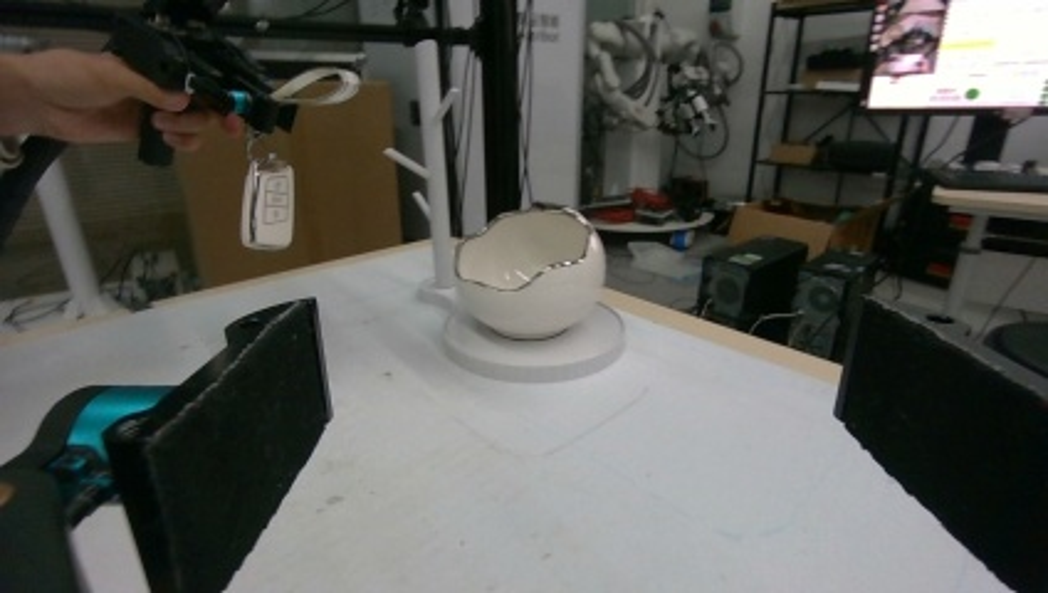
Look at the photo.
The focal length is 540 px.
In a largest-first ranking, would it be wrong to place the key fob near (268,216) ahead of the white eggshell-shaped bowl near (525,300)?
yes

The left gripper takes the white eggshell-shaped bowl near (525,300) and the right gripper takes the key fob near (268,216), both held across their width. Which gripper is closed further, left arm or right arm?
right arm

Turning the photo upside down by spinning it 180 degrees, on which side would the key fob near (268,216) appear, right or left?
right

